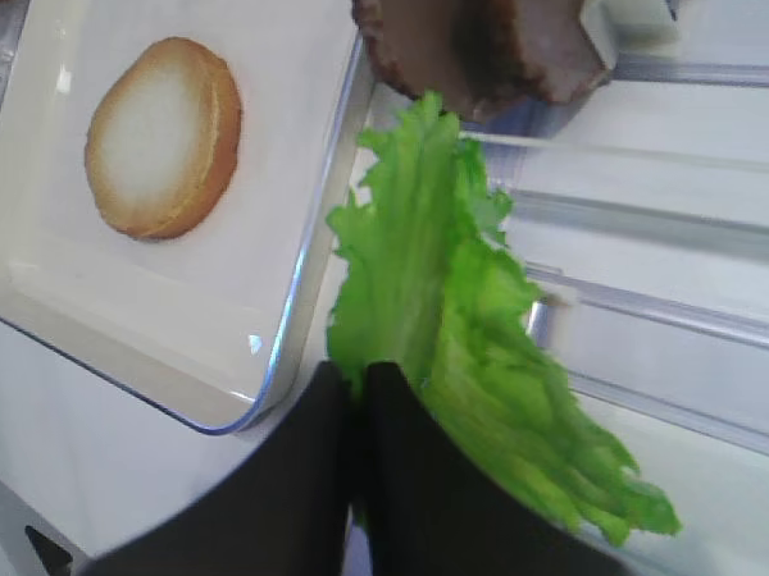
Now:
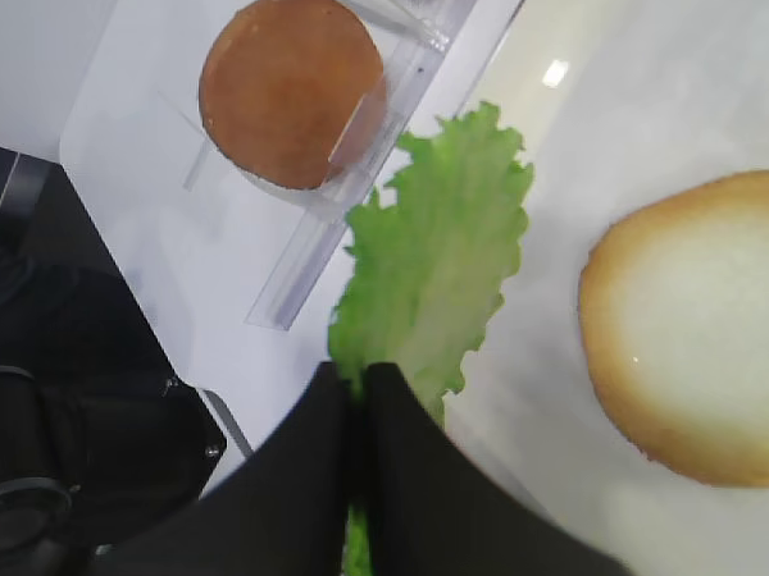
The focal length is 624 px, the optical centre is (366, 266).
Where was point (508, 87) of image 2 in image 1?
[40, 62]
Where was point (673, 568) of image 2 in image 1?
[173, 309]
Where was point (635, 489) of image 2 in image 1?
[149, 275]
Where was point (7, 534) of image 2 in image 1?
out of view
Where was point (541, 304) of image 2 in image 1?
[88, 193]
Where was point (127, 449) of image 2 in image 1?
out of view
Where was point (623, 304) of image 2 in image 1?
[105, 155]
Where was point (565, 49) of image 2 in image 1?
[73, 29]
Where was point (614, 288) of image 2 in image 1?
[100, 149]
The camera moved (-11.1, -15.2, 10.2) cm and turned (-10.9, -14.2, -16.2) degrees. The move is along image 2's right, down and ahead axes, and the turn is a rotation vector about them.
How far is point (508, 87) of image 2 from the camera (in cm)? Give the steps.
Match in image 1: (40, 62)
Lens distortion: small
Corrected for the turn = (40, 62) rotated by (10.9, 14.2, 16.2) degrees = (280, -120)
Parallax in x = 280 - 508 = -228 px
Pixels from centre = 280 - 366 = -86 px
Depth = (focal length * move right - pixels from centre * move ahead) / parallax = (624 * (-11.1) - (-86) * 10.2) / (-228) = (-6926.4 - (-877.2)) / (-228) = -6049.2 / (-228) = 26.5 cm
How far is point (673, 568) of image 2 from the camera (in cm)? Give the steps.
Match in image 1: (173, 309)
Lens distortion: small
Corrected for the turn = (173, 309) rotated by (10.9, 14.2, 16.2) degrees = (343, 159)
Parallax in y = 159 - 568 = -409 px
Pixels from centre = 159 - 266 = -107 px
Depth = (focal length * move down - pixels from centre * move ahead) / parallax = (624 * (-15.2) - (-107) * 10.2) / (-409) = (-9484.8 - (-1091.4)) / (-409) = -8393.4 / (-409) = 20.5 cm
